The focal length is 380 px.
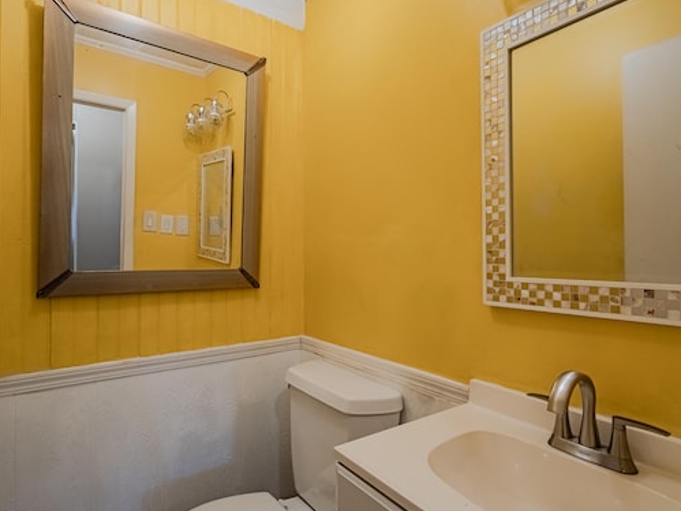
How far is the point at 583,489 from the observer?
2.33ft

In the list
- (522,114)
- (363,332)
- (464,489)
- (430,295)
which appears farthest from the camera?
(363,332)

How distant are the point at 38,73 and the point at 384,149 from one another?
105 cm

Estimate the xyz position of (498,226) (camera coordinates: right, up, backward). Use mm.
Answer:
(387, 72, -933)

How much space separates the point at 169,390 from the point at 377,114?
1.18m

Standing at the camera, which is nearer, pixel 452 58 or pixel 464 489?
pixel 464 489

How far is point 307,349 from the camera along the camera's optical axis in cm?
157

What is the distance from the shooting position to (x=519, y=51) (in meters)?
0.91

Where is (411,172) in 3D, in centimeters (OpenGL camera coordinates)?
(21, 25, -115)

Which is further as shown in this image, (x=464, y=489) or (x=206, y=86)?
(x=206, y=86)

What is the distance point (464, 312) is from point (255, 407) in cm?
92

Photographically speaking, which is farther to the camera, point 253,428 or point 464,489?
point 253,428

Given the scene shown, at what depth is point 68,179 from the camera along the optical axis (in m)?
1.10

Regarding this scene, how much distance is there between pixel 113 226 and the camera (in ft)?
3.91

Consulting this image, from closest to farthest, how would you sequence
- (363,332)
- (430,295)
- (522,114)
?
(522,114) < (430,295) < (363,332)

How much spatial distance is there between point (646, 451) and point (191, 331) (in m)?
1.27

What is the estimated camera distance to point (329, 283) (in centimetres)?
148

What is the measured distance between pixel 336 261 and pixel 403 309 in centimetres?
37

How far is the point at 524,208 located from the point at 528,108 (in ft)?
0.77

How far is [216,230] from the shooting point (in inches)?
55.2

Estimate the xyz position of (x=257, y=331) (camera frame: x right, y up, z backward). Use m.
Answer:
(-0.33, -0.30, -1.50)

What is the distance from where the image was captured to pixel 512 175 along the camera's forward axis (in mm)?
916

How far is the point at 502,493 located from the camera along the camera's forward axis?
0.79 m
